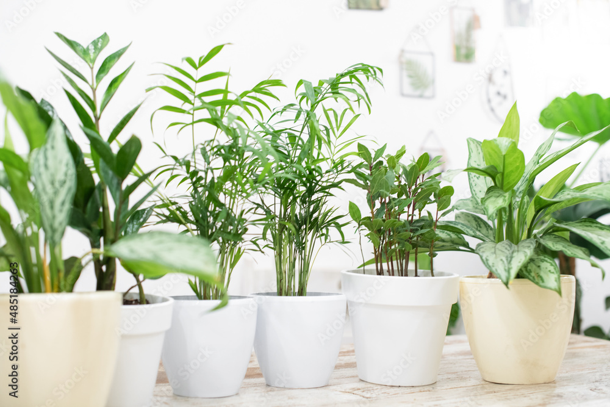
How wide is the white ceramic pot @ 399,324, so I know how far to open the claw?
Approximately 5.6 inches
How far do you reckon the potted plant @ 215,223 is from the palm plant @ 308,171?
Approximately 5.3 inches
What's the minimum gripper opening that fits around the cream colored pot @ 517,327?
Approximately 6.3 inches
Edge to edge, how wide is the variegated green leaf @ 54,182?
Approximately 1.7 inches
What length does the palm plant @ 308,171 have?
Approximately 12.3 inches
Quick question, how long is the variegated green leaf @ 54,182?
Approximately 5.0 inches
